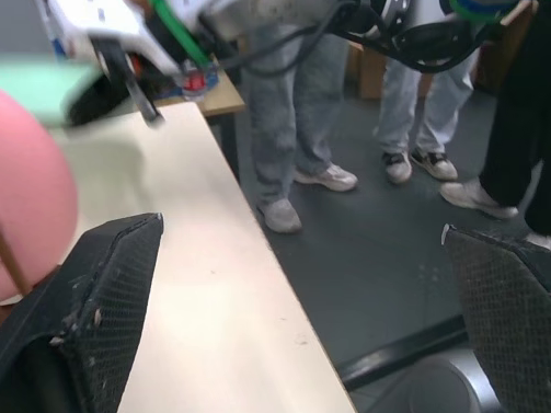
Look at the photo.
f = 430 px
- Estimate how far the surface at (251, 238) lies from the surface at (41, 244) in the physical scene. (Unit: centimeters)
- 16.8 cm
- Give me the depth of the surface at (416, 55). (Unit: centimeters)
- 36.9 cm
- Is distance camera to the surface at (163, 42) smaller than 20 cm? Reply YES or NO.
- NO
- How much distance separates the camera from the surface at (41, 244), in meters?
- 0.256 m
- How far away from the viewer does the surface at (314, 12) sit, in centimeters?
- 32.3 cm
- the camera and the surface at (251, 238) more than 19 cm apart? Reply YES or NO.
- YES
